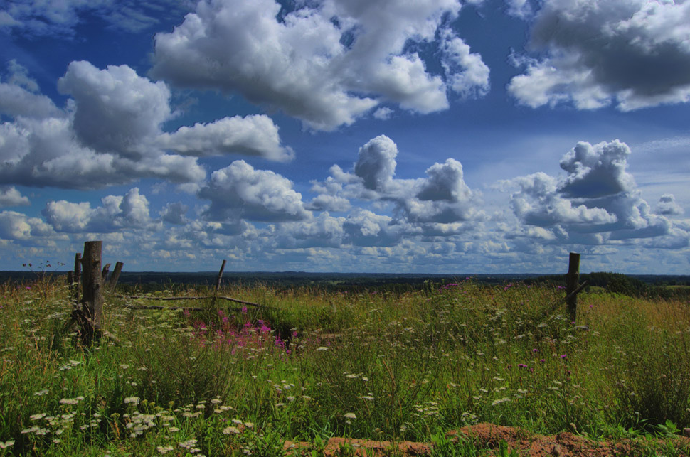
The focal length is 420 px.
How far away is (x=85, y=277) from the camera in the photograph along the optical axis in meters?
7.44

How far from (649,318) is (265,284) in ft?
37.8

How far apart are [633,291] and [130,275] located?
2996cm

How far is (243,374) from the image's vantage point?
5135 mm

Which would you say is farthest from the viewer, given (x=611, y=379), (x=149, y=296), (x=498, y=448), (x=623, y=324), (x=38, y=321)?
(x=149, y=296)

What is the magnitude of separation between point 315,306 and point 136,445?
396 inches

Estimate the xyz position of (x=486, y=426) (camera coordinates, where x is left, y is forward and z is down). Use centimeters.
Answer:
(-123, 371, 173)

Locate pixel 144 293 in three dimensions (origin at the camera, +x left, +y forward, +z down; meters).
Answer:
(6.49, 13.73, 2.11)

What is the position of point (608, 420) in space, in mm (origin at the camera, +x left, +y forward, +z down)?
(-2792, 4521, 2039)

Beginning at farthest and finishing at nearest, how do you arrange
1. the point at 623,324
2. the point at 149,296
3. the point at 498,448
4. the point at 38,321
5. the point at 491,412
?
the point at 149,296 → the point at 623,324 → the point at 38,321 → the point at 491,412 → the point at 498,448

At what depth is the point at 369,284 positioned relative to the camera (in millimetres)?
19378

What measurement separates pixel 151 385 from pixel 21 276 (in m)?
10.1

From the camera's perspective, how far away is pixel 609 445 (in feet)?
11.2

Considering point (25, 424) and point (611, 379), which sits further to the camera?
point (611, 379)

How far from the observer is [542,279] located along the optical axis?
43.5 ft

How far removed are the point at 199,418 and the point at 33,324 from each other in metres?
5.43

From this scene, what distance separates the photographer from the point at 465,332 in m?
8.55

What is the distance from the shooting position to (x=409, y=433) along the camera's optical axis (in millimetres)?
4068

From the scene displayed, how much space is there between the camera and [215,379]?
4524mm

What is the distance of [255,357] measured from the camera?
6.23m

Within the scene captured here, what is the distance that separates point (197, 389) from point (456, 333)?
19.7 ft

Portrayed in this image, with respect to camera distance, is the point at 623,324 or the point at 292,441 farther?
the point at 623,324

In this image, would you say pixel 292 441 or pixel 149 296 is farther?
pixel 149 296
